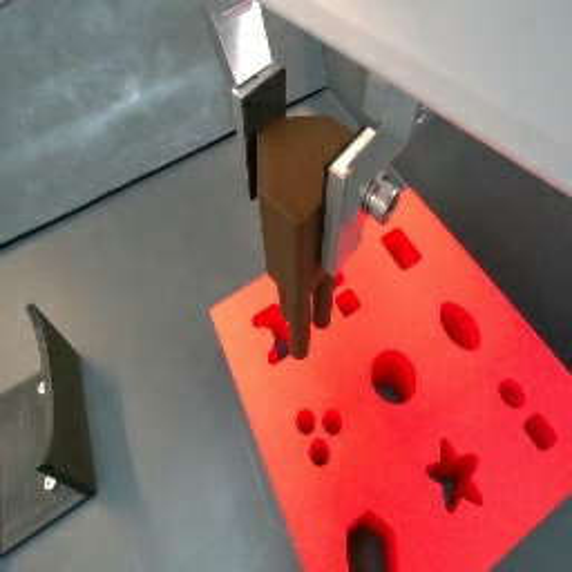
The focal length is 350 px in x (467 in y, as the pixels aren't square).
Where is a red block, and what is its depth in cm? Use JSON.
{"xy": [430, 421], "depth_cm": 25.7}
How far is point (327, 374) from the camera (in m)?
0.281
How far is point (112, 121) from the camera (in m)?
0.469
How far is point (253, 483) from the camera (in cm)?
29.6
